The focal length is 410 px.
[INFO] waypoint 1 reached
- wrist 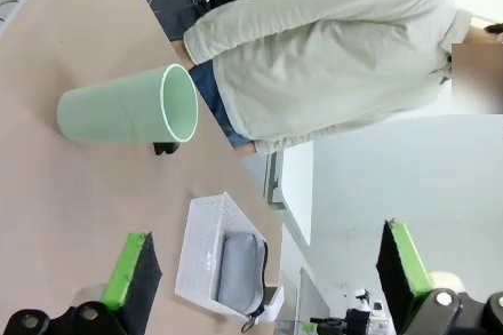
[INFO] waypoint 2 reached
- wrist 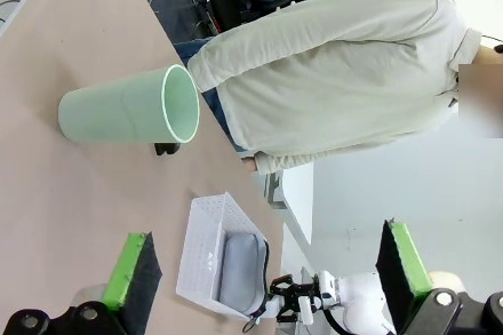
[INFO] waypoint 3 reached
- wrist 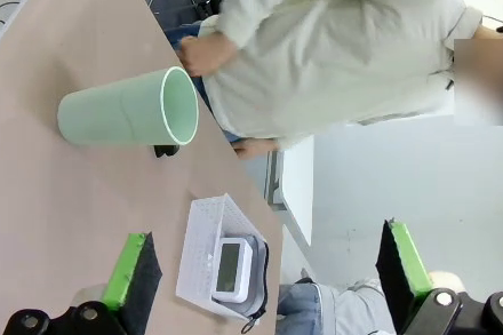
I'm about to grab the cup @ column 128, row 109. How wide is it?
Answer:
7.5 cm
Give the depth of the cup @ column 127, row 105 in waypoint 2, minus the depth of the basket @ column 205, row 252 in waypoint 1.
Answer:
-29.6 cm
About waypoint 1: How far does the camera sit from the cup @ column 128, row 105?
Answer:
43.0 cm
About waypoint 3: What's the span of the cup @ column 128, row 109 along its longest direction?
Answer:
17.5 cm
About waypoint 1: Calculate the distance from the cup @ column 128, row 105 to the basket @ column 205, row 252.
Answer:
39.4 cm
